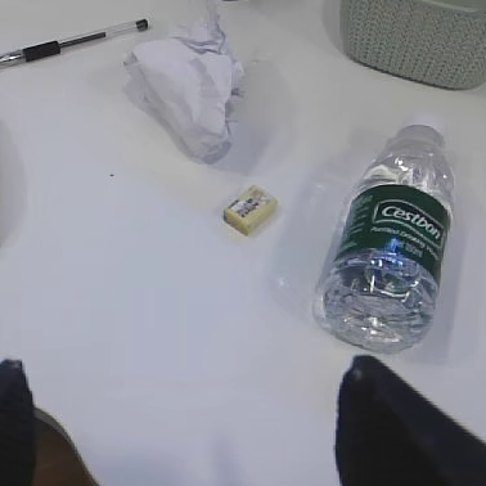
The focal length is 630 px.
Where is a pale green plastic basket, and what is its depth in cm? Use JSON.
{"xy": [436, 22], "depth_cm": 47.3}
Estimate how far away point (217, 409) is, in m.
0.345
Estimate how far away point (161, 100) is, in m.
0.448
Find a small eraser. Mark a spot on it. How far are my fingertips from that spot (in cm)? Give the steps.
Where the fingertips would meet: at (182, 375), depth: about 12.1 cm
Small eraser: at (251, 210), depth: about 41.9 cm
Forward = object depth - fingertip depth = 41.9 - 12.1 = 29.8 cm
Right of the fingertips: about 4.3 cm
Down from the fingertips: about -4.7 cm
Total distance = sqrt(forward^2 + right^2 + down^2) = sqrt(29.8^2 + 4.3^2 + (-4.7)^2) = 30.5 cm
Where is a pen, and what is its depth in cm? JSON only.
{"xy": [53, 48], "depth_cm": 53.1}
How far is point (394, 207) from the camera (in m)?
0.360
